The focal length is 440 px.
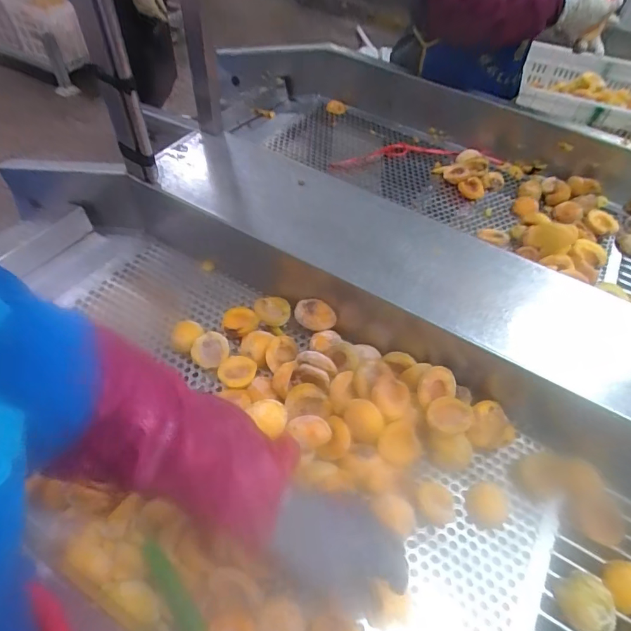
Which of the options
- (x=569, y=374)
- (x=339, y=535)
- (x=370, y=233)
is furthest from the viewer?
(x=370, y=233)

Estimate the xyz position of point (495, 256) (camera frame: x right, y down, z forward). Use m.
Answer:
(0.280, -0.092, 0.682)

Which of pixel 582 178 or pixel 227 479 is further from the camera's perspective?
pixel 582 178

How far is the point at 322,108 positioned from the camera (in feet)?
3.885

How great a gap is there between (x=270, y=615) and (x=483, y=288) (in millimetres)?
493

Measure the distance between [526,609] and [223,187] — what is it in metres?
0.738

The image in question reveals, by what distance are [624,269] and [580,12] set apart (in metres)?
0.526

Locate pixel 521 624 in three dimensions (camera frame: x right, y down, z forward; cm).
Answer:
(23.4, 35.3, 49.9)

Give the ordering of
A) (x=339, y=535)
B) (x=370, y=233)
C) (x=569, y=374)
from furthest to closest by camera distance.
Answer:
(x=370, y=233) > (x=569, y=374) > (x=339, y=535)

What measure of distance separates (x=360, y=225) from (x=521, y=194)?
19.59 inches

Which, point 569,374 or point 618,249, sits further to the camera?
point 618,249

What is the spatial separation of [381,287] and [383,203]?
202mm

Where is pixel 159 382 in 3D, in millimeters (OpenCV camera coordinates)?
(-136, 59, 383)

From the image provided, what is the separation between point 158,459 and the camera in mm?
356

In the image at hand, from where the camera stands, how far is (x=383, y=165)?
104.5 cm

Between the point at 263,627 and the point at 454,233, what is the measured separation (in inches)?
23.69

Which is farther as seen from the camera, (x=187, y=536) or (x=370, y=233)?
(x=370, y=233)

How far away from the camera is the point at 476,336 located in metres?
0.589

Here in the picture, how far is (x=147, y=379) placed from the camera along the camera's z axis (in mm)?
373

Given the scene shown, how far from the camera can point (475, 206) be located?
0.968 metres

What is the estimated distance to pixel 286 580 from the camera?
0.476 metres

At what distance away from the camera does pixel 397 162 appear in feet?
3.457

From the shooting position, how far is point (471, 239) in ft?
2.325
